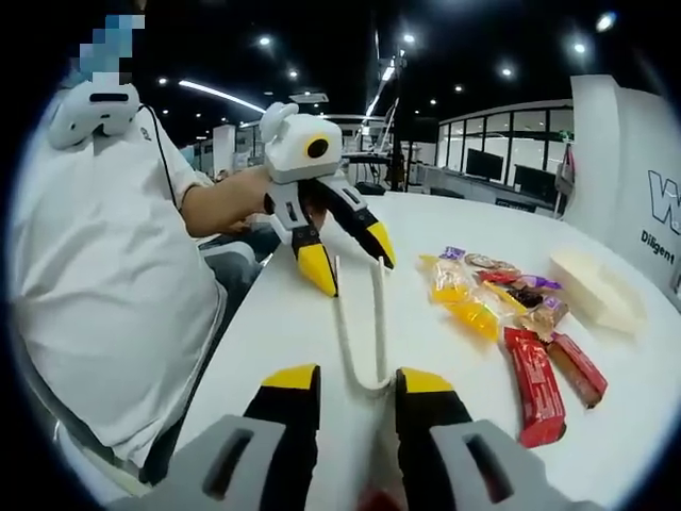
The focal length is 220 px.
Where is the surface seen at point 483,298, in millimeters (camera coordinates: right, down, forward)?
(106, 25, 160)

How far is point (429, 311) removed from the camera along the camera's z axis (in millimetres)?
176

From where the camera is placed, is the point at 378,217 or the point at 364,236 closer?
the point at 364,236

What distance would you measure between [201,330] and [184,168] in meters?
0.281

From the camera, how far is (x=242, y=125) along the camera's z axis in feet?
14.455

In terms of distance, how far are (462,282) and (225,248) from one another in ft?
1.581

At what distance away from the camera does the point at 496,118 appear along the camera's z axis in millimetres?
3158

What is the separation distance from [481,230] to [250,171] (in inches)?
16.38

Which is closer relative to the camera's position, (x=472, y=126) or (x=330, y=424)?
(x=330, y=424)

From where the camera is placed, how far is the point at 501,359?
0.125 meters

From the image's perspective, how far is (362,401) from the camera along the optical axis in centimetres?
10.6

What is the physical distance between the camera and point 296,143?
178 mm

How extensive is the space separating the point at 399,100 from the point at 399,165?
1.008 feet

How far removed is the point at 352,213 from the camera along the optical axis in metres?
0.229

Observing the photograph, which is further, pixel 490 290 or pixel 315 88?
pixel 315 88

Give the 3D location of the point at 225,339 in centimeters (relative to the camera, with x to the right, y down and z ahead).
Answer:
(-9.3, 5.2, 13.8)

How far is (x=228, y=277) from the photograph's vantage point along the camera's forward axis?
0.458 m
